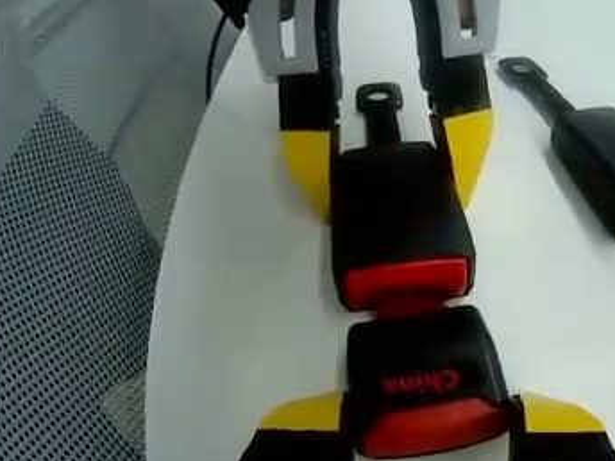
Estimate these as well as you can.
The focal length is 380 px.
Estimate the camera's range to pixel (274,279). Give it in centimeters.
The camera is 17.4 centimeters from pixel (274,279).
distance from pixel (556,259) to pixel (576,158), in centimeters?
I get 5.6 centimeters.
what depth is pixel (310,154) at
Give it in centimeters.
Roughly 15.4 centimeters.
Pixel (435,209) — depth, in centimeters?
I'd say 13.8 centimeters.
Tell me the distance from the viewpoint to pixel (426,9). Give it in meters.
0.125 meters, roughly.
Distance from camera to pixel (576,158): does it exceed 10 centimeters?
yes
